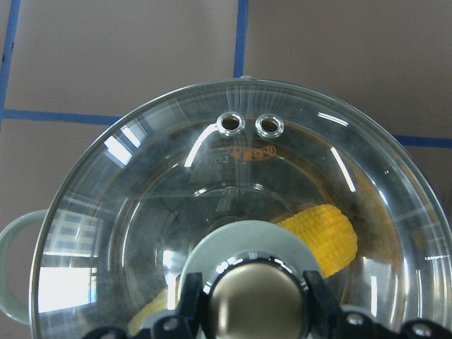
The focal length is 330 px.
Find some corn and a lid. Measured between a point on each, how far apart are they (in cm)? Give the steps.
Corn: pixel (323, 229), depth ≈ 23.4 cm
Lid: pixel (152, 176), depth ≈ 24.1 cm
Gap across the image ≈ 13.0 cm
Depth gap = 24.1 - 23.4 = 0.7 cm
Straight-line distance = √(gap across the image² + depth gap²) = √(13.0² + 0.7²) = 13.0 cm
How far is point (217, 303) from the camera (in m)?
0.134
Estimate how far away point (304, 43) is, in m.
0.348
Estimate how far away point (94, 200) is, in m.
0.210
